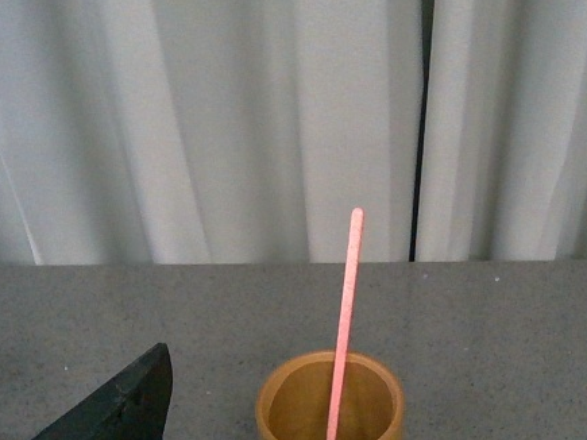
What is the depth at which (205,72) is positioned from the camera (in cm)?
56.0

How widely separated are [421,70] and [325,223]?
0.21 metres

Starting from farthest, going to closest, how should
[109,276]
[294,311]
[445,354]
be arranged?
[109,276] → [294,311] → [445,354]

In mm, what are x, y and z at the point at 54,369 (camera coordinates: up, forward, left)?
(-143, 527, 228)

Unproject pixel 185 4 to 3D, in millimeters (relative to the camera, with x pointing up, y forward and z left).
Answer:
(203, 524, 101)

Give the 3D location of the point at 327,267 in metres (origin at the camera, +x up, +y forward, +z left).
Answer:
(-0.059, 0.661, -0.042)

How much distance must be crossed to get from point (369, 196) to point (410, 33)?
0.18 meters

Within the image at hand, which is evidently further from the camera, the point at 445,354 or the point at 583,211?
the point at 583,211

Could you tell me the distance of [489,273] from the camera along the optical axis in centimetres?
62.7

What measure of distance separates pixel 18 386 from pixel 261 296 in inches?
9.86

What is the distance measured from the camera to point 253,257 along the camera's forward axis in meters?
0.69

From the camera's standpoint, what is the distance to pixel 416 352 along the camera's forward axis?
0.51 m

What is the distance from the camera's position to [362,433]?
1.135ft

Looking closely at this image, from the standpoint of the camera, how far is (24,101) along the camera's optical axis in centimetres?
58.5

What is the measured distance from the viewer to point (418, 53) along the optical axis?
1.809 feet

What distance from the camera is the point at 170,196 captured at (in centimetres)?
64.0

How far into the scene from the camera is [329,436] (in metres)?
0.32

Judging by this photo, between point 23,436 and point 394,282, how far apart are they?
0.39m

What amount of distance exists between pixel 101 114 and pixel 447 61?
385 mm

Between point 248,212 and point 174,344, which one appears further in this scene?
point 248,212

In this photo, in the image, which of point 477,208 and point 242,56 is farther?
point 477,208

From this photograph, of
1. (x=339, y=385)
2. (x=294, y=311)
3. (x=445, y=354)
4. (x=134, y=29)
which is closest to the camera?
(x=339, y=385)

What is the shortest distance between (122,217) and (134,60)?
0.727 ft
